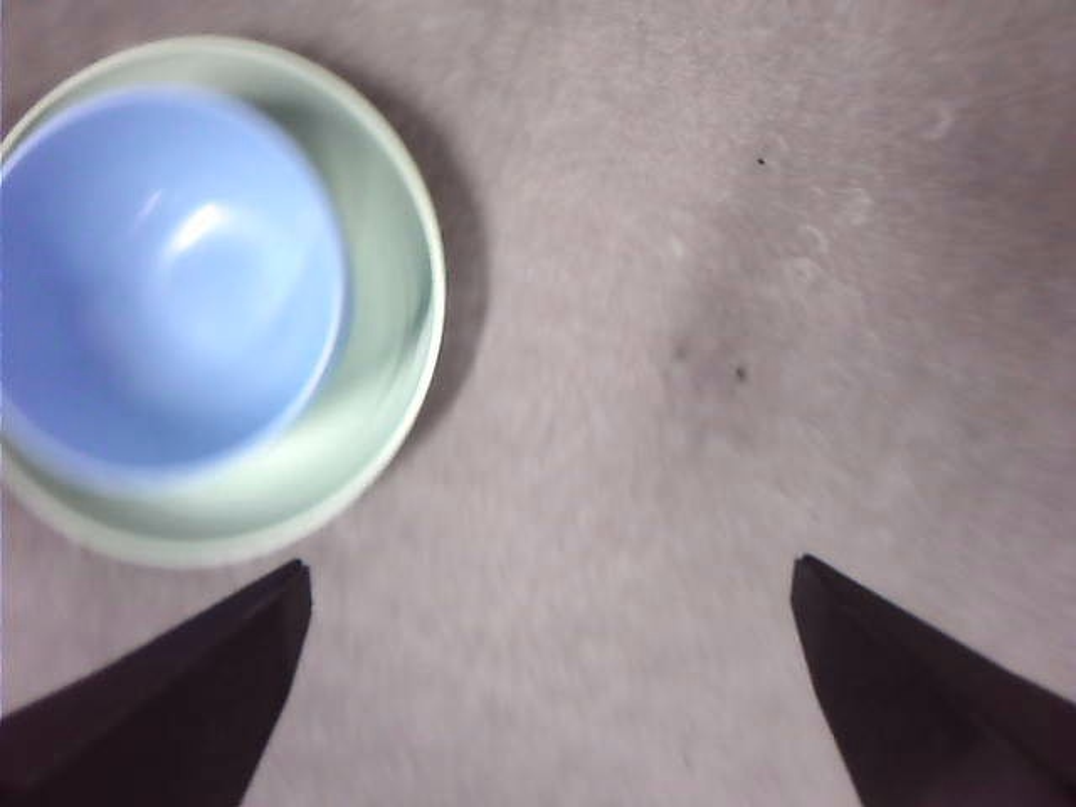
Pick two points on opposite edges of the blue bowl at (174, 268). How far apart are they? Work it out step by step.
Real size ≈ 13.2 cm
Edge pixels: (171, 87), (177, 479)
Size in the image = √((177 − 171)² + (479 − 87)²) = 392 px
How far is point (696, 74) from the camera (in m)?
0.295
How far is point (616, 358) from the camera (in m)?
0.295
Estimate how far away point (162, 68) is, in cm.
30.3
